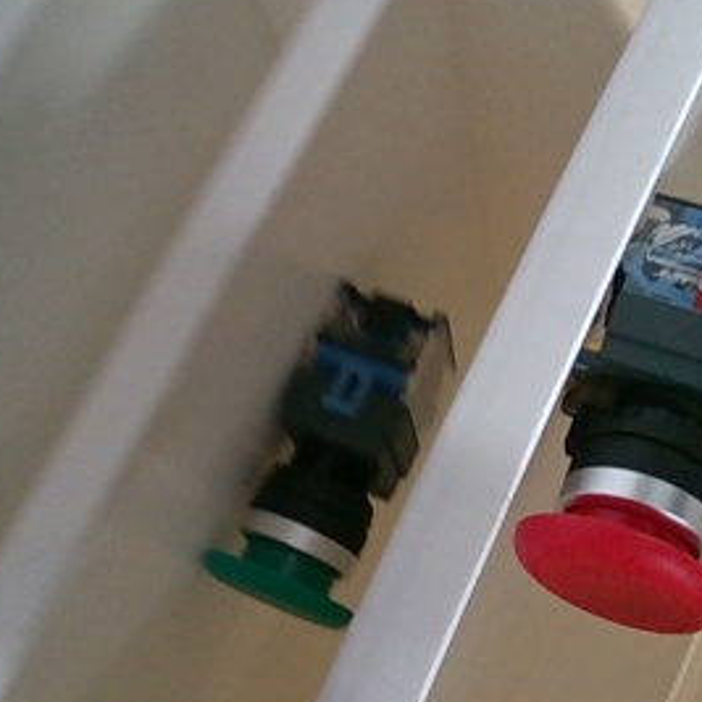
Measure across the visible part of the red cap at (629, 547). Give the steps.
Physical size: about 2.3 cm
Opposite edges: (602, 617), (646, 507)
Apparent size = sqrt((646 - 602)^2 + (617 - 507)^2) = 118 px
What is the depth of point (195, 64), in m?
0.258
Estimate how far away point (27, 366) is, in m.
0.252
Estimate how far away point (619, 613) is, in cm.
18.6
